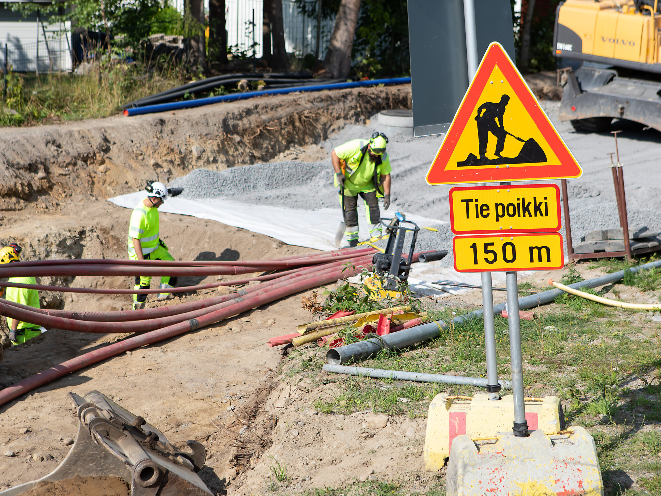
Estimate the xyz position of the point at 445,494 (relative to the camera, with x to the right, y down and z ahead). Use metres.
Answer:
(0.62, 1.33, 7.23)

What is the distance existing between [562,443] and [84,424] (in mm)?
3284

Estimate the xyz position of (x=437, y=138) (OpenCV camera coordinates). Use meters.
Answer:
(2.46, -2.52, 30.85)

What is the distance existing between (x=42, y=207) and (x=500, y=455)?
16.7 meters

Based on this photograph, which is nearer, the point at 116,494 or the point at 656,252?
the point at 116,494

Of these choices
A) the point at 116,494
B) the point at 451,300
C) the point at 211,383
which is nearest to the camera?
the point at 116,494

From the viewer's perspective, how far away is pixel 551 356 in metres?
10.8

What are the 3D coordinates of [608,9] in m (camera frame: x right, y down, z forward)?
(5.79, -4.96, 27.86)

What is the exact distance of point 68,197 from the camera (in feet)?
75.3

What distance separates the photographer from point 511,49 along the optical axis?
24.7ft

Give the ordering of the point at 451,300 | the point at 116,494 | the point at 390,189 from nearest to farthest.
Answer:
the point at 116,494, the point at 451,300, the point at 390,189

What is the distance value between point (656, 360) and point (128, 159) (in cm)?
1569

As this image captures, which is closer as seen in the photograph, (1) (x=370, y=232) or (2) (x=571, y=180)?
(1) (x=370, y=232)

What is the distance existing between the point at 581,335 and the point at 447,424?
4.34 metres

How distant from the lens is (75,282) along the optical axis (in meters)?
20.4

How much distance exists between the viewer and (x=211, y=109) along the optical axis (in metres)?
28.0

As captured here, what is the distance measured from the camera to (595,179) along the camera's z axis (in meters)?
24.4

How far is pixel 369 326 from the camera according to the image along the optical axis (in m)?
11.8

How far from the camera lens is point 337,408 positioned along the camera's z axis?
9559mm

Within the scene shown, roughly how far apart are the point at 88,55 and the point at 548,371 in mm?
21254

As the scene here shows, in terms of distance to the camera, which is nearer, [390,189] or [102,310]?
[102,310]

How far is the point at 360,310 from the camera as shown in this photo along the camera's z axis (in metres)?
13.1

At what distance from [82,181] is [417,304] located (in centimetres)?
1116
